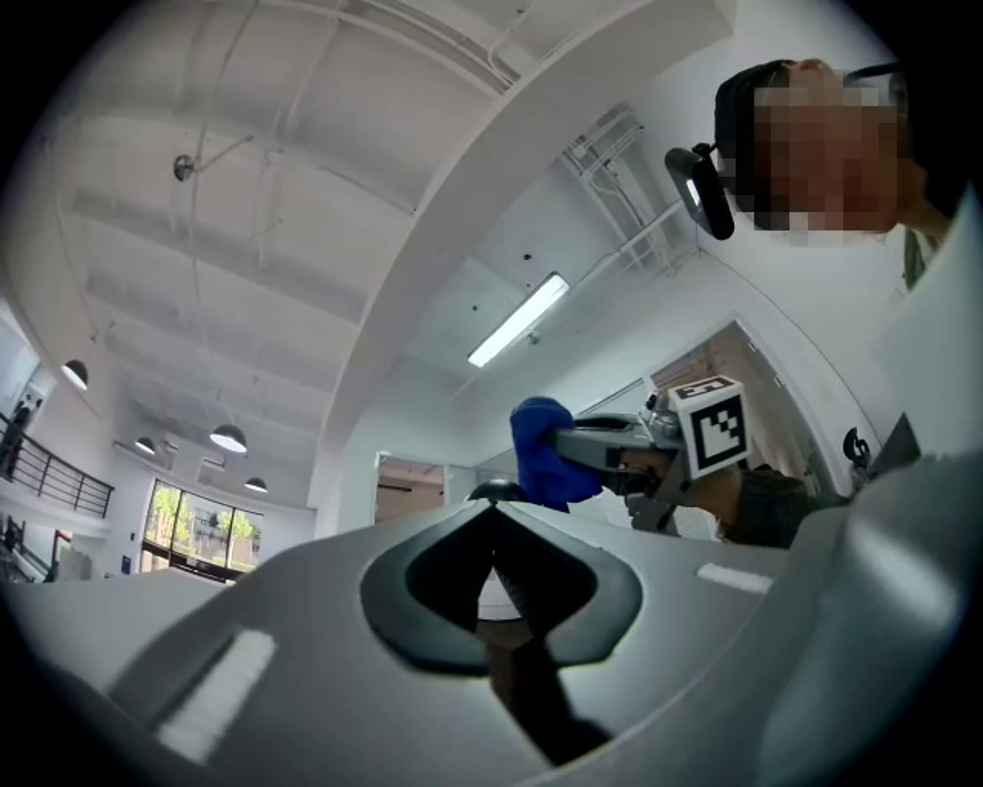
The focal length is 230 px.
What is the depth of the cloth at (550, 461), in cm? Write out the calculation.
Real span: about 11.4 cm
Opposite edges: (522, 402), (570, 502)
Span in the image = sqrt((570 - 522)^2 + (502 - 402)^2) = 111 px
Depth = focal length * real span / span in the image = 230 * 11.4 / 111 = 23.6 cm
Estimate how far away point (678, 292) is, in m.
1.931
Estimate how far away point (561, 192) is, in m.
1.745
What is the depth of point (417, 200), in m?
1.600
